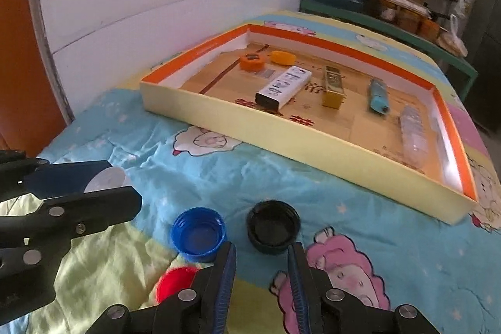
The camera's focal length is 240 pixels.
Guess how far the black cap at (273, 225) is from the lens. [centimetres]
approximately 13.9 cm
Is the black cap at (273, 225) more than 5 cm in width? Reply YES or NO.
NO
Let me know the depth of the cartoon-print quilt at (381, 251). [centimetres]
approximately 13.7 cm
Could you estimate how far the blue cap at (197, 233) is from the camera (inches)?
approximately 5.4 in
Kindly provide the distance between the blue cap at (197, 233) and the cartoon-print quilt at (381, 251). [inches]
approximately 4.5 in
